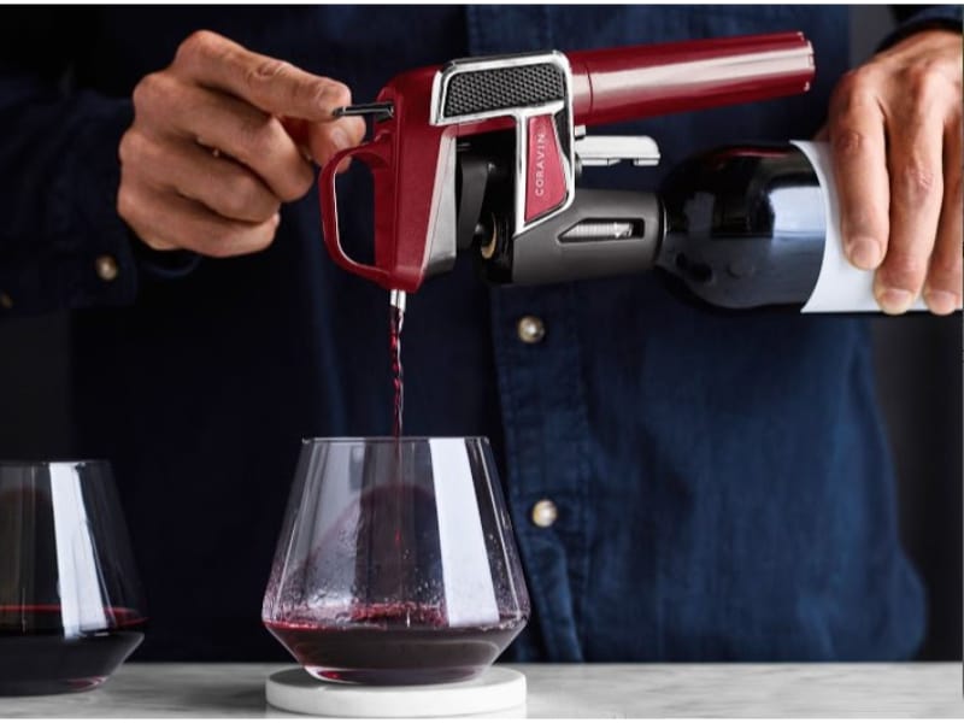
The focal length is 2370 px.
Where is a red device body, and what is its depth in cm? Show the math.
Location: (594, 101)
Opposite edges: (323, 213), (800, 36)
Span in pixels = sqrt((800 - 323)**2 + (213 - 36)**2) = 509 px
Physical span ~ 21.6 cm
Distance from the camera = focal length * physical span / span in pixels = 2370 * 21.6 / 509 = 100.6 cm
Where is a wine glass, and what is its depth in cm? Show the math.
Location: (397, 563)
Opposite edges: (356, 681), (438, 438)
Span in pixels = sqrt((438 - 356)**2 + (681 - 438)**2) = 256 px
Physical span ~ 10.3 cm
Distance from the camera = focal length * physical span / span in pixels = 2370 * 10.3 / 256 = 95.4 cm
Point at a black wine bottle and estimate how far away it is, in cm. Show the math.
Location: (705, 235)
Opposite edges: (485, 239), (918, 300)
Span in pixels = sqrt((918 - 485)**2 + (300 - 239)**2) = 437 px
Physical span ~ 20.8 cm
Distance from the camera = focal length * physical span / span in pixels = 2370 * 20.8 / 437 = 112.8 cm
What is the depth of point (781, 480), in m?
1.292
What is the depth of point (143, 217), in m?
1.191
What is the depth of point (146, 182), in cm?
117.3
